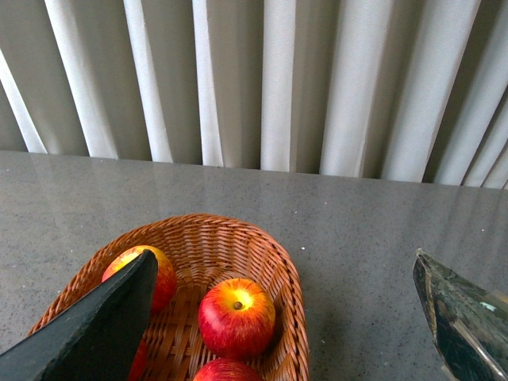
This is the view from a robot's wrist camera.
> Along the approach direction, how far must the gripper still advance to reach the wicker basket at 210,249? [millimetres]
250
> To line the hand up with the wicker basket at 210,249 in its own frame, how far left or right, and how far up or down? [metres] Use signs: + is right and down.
[-0.065, 0.203]
